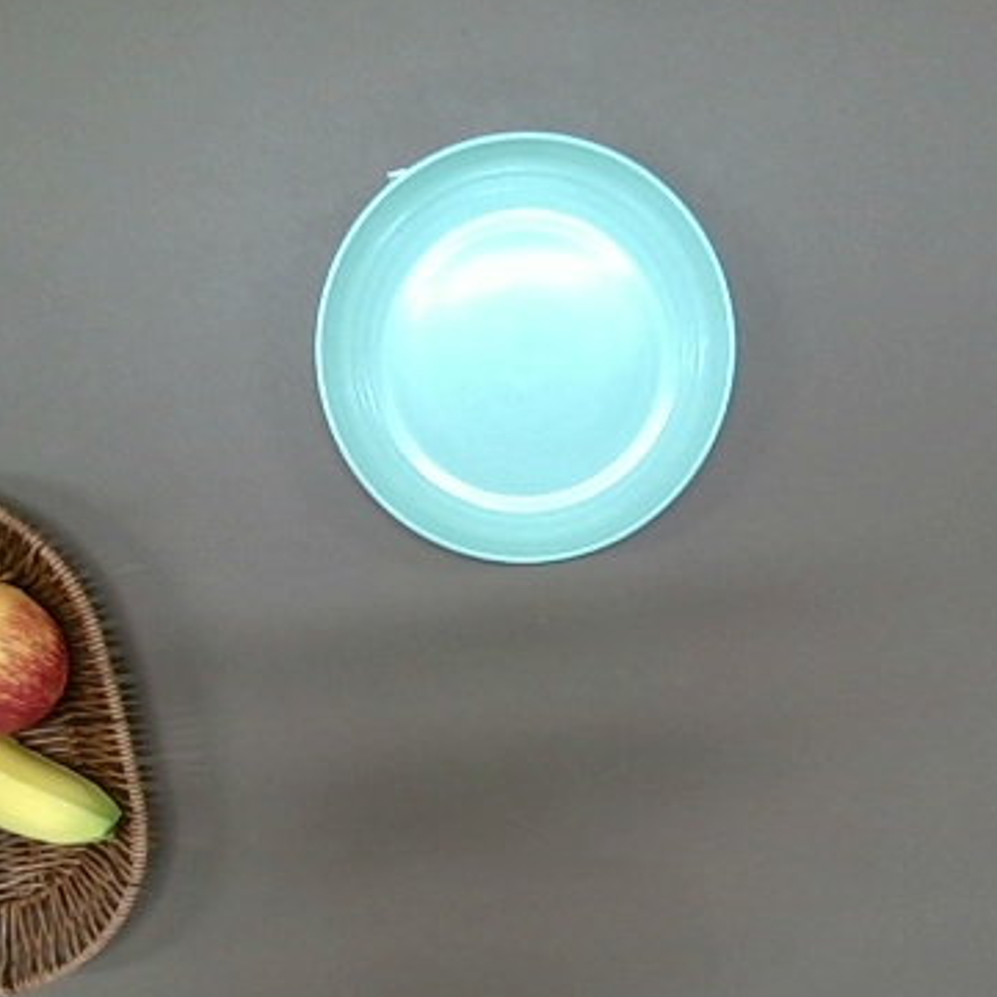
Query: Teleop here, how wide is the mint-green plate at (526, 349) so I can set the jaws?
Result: about 7.8 inches
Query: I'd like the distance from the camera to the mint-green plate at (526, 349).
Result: about 20.6 inches
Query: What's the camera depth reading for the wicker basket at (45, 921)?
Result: about 22.8 inches
